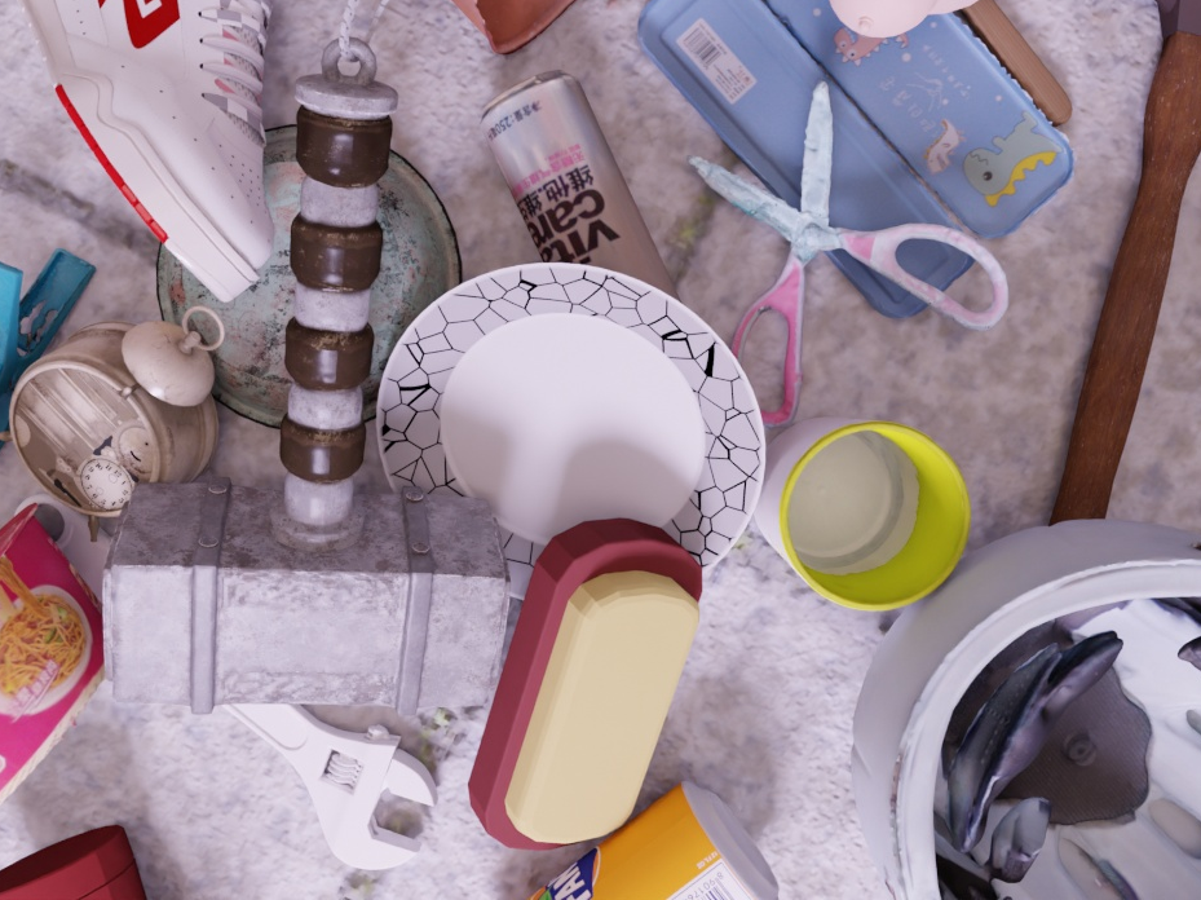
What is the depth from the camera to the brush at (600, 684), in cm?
56.9
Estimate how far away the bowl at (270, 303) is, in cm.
59.2
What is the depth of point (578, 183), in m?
0.554
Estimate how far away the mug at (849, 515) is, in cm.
56.1
